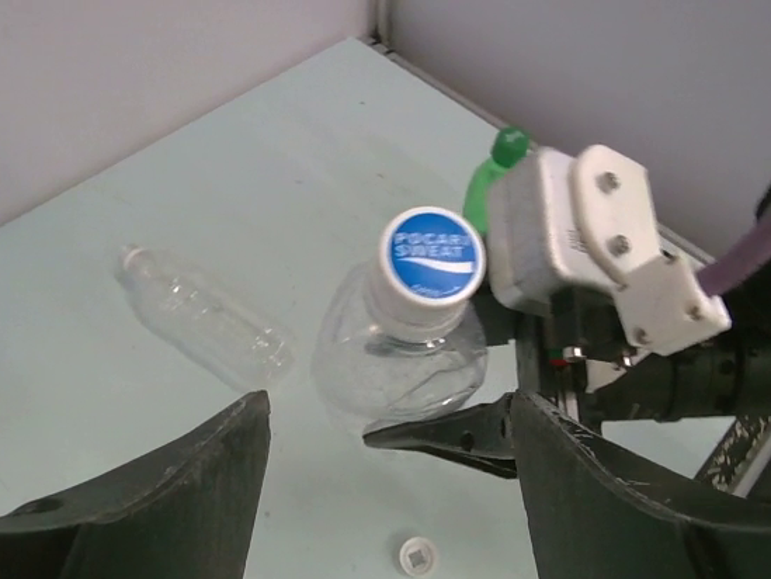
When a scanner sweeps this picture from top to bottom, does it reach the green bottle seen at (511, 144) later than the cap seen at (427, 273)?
no
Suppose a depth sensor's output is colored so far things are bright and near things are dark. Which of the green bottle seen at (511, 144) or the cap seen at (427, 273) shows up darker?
the cap
